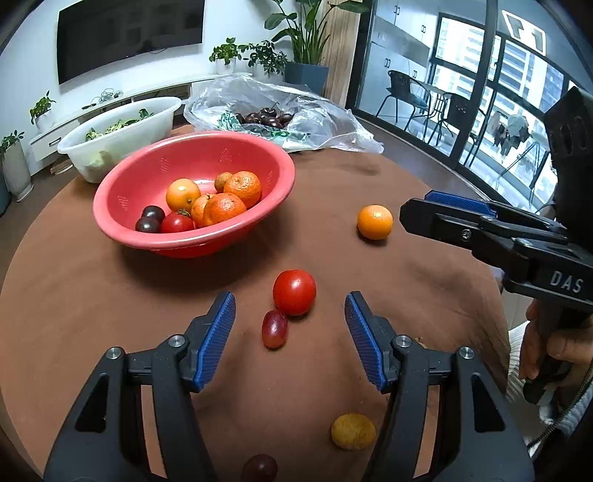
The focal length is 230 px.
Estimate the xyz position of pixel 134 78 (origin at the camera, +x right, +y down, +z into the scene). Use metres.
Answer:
(-1.346, -1.379, 1.274)

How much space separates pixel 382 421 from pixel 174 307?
0.17 metres

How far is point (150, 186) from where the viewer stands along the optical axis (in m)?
0.23

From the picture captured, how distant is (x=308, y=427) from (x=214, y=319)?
0.10 metres

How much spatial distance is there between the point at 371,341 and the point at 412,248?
0.19 m

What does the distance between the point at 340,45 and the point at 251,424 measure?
9.157ft

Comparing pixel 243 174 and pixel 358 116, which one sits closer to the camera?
pixel 243 174

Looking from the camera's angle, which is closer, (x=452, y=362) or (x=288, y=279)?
(x=452, y=362)

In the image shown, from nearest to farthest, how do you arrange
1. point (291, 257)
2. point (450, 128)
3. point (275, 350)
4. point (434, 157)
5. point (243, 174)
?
point (275, 350), point (291, 257), point (243, 174), point (434, 157), point (450, 128)

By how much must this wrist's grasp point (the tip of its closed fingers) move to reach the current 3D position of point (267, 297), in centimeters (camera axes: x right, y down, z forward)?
(-1.7, 1.2, 4.3)

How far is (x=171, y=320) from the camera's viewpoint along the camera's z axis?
0.15 meters

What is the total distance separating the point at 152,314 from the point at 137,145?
23.8 cm

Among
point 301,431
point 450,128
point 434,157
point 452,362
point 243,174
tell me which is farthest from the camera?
point 450,128

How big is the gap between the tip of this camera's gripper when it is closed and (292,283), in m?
0.02

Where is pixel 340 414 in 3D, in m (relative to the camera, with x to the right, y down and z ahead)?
(0.033, 0.115, 0.114)

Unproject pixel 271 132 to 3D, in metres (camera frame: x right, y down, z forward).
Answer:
(-0.025, -0.146, 0.294)

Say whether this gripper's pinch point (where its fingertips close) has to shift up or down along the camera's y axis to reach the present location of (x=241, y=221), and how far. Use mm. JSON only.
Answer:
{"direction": "up", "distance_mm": 45}

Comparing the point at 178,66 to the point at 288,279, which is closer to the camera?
the point at 288,279

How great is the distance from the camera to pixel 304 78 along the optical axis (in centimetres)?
175.2

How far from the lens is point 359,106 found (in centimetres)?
241.9

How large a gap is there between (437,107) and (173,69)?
2.89 meters

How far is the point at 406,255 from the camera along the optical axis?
219mm

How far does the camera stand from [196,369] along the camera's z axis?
6.4 cm

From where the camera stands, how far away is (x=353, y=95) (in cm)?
228.2

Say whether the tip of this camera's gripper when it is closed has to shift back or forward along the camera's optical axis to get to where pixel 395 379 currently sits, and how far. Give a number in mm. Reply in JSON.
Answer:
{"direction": "back", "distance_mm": 70}

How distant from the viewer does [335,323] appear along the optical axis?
163mm

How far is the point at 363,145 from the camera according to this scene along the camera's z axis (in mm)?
312
